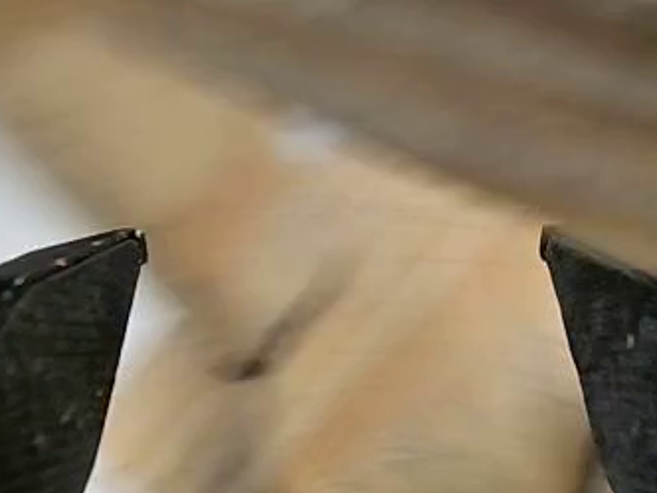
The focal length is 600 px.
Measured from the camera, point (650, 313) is 7.0 centimetres away.
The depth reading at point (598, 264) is 8.2 centimetres.
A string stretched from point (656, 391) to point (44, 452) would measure 7.0 centimetres.
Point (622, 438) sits 7.7 centimetres from the camera.
